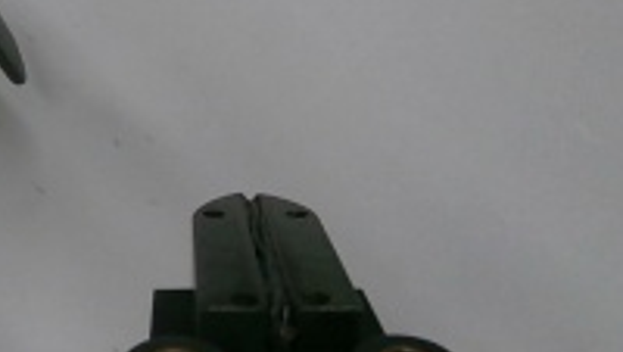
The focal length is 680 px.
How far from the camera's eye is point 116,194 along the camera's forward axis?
196 millimetres

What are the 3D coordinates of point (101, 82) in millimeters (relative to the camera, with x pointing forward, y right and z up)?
(209, -67, 30)

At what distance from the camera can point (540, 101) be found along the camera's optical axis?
239 mm

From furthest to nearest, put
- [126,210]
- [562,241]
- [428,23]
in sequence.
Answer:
[428,23] > [562,241] > [126,210]

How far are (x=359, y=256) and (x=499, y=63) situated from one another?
8.7 centimetres

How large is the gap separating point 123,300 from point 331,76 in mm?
99

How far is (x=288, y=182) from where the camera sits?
209 mm

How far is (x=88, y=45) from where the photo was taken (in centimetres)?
21.4

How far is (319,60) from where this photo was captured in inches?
8.99

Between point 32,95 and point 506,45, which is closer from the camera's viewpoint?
point 32,95

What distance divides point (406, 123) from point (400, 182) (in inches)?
0.83

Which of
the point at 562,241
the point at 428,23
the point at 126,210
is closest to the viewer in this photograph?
the point at 126,210

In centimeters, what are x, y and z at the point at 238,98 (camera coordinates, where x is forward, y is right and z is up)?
(21.7, -2.4, 2.5)

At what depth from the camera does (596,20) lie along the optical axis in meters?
0.258

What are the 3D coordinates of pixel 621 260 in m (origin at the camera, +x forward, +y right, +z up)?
(0.222, 0.091, -0.026)

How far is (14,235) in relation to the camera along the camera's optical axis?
0.184 meters

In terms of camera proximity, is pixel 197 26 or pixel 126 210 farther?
pixel 197 26

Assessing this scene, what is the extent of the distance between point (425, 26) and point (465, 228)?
0.239ft

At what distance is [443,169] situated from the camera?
22.1 cm

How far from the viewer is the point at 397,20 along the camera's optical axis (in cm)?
24.1
